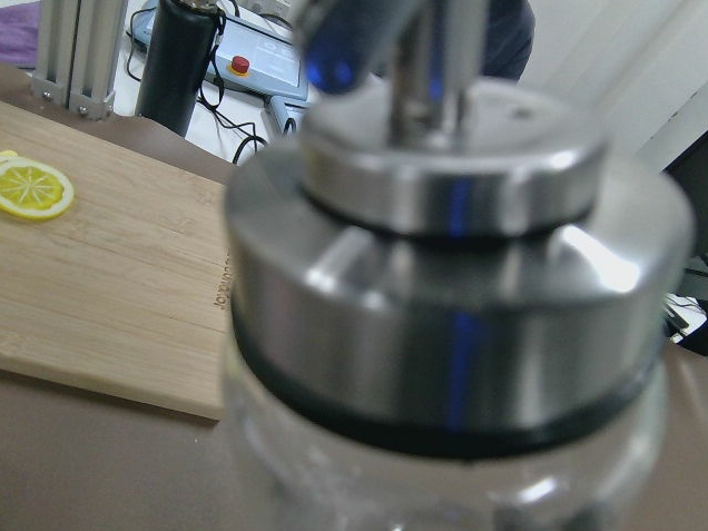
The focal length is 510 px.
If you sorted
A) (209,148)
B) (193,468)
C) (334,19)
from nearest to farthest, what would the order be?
(334,19), (193,468), (209,148)

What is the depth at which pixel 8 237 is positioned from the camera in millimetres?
374

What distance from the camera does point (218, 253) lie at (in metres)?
0.453

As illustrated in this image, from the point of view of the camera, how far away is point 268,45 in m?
0.972

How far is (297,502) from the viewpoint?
23.0 cm

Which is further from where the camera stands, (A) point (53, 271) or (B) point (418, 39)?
(A) point (53, 271)

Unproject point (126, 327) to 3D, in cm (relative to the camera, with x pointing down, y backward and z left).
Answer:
(4.5, -36.9, 16.3)

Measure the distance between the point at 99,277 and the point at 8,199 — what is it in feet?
0.295

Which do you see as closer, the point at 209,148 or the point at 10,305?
the point at 10,305

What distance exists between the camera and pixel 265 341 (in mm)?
214

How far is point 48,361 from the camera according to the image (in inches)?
13.03

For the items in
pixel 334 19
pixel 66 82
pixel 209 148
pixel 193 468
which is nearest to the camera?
pixel 334 19

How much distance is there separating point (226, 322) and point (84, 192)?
0.544 ft

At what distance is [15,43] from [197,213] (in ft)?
1.447

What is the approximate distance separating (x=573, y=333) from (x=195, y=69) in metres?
0.580

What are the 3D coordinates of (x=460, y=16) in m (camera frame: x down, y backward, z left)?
(-0.095, -0.195, -0.040)

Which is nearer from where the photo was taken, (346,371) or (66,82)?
(346,371)

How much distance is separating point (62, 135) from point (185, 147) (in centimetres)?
11.5

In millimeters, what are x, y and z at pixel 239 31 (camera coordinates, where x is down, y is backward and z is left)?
(-436, -958, 213)

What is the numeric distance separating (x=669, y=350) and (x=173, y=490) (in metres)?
0.685

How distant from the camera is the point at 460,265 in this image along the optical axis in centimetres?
19.5

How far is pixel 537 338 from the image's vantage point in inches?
7.80

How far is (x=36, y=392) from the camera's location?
12.96 inches
